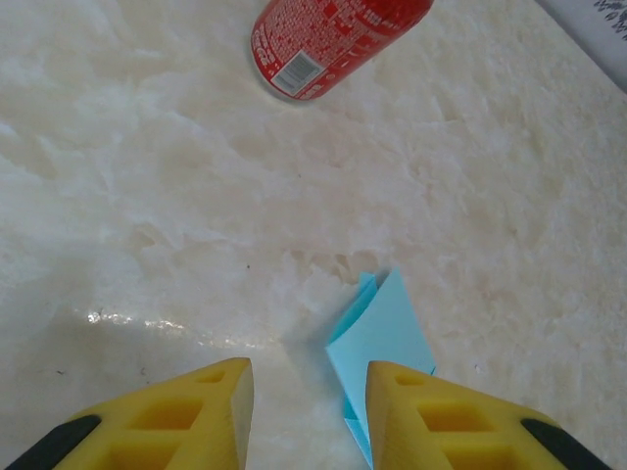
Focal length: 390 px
The can sits 18.6 centimetres from the gripper's fingertips.
The Euclidean distance from the gripper fingertips to the paper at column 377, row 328 is 19.2 centimetres.
